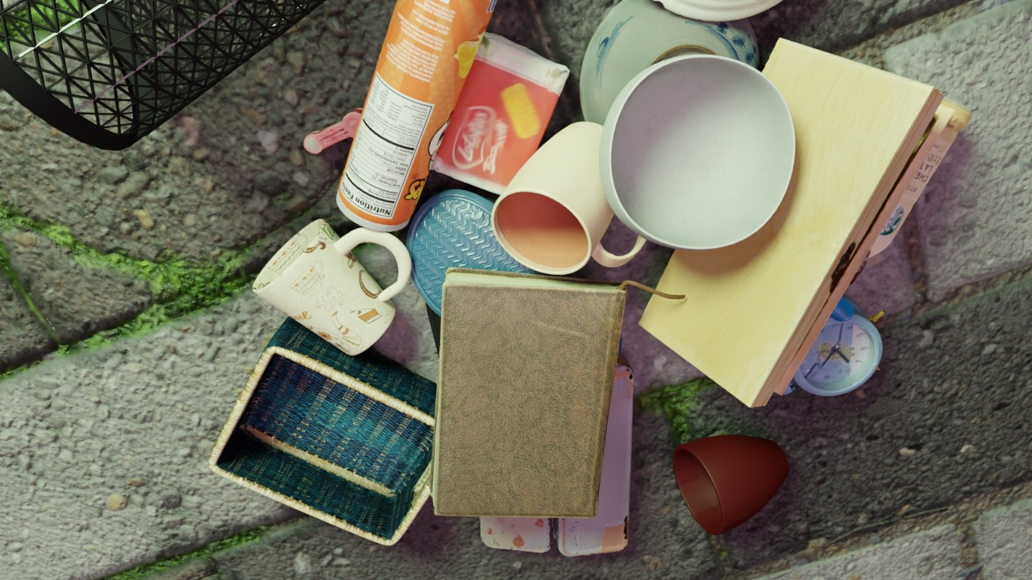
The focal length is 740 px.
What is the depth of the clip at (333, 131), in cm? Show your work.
Edge pixels: (303, 147), (361, 117)
Real size ≈ 5.3 cm
Apparent size = √((361 − 303)² + (147 − 117)²) = 65 px
Depth = focal length × real size ÷ apparent size = 740 × 5.3 ÷ 65 = 60.3 cm
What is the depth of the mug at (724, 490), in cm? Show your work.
Edge pixels: (673, 471), (789, 471)
Real size ≈ 11.1 cm
Apparent size = 789 − 673 = 116 px
Depth = focal length × real size ÷ apparent size = 740 × 11.1 ÷ 116 = 70.8 cm
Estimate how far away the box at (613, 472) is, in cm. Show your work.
Edge pixels: (632, 372), (483, 543)
Real size ≈ 22.0 cm
Apparent size = √((632 − 483)² + (543 − 372)²) = 227 px
Depth = focal length × real size ÷ apparent size = 740 × 22.0 ÷ 227 = 71.7 cm
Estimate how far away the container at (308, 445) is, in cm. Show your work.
Edge pixels: (235, 404), (430, 491)
Real size ≈ 19.4 cm
Apparent size = √((430 − 235)² + (491 − 404)²) = 214 px
Depth = focal length × real size ÷ apparent size = 740 × 19.4 ÷ 214 = 67.1 cm
